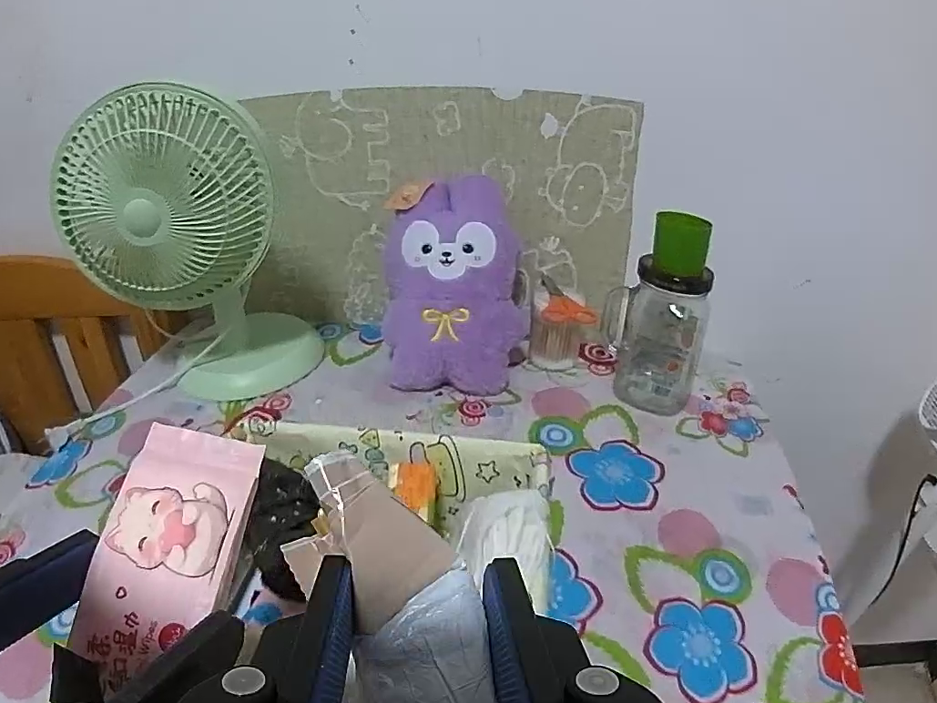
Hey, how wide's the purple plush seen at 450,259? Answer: Just about 12.0cm.
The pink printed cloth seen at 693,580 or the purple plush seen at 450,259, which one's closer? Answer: Pretty sure it's the pink printed cloth.
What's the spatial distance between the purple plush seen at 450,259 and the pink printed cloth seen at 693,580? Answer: Looks like 35.2cm.
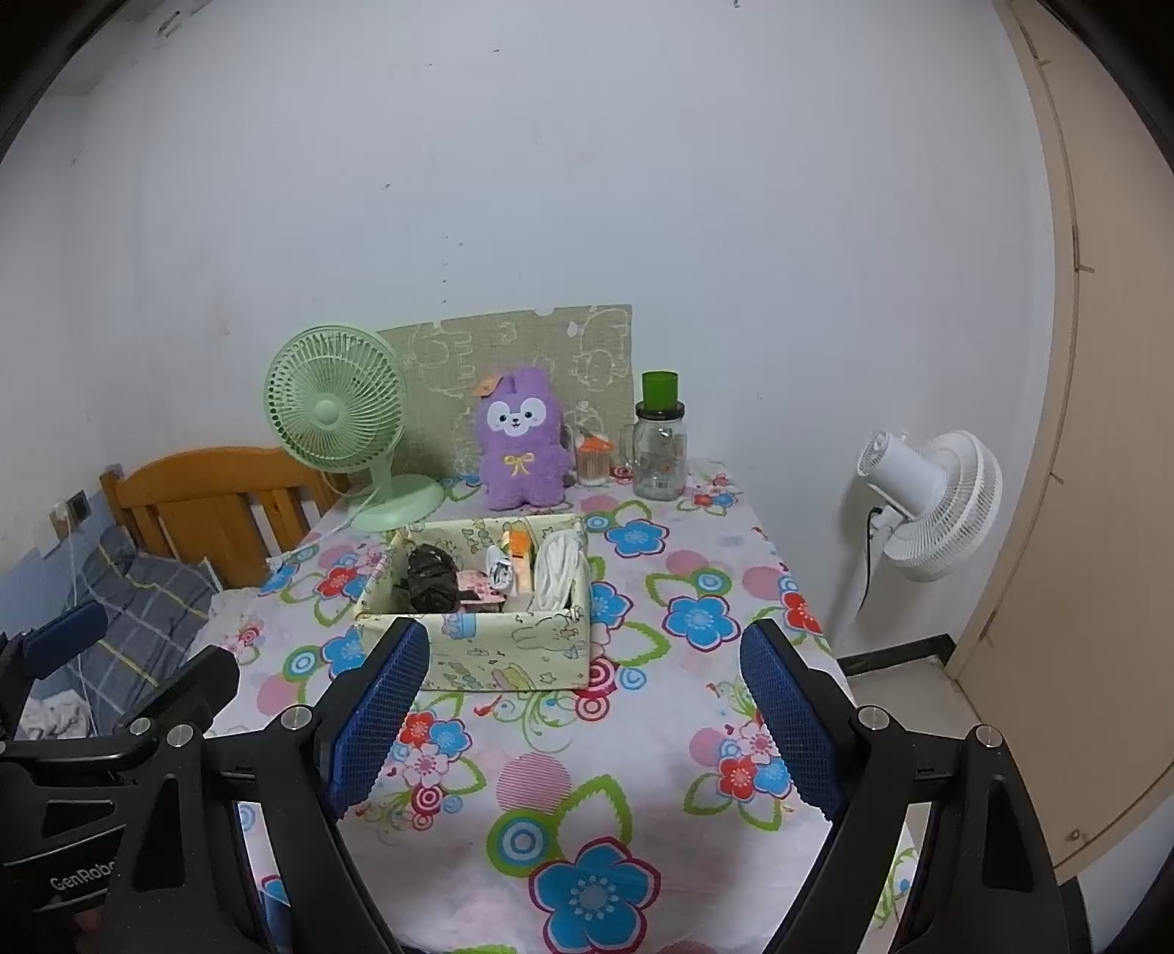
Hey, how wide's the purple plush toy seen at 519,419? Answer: Just about 12.5cm.
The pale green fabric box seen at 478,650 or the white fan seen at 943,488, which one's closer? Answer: Pretty sure it's the pale green fabric box.
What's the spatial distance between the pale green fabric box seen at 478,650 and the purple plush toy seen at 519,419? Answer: Looks like 40.9cm.
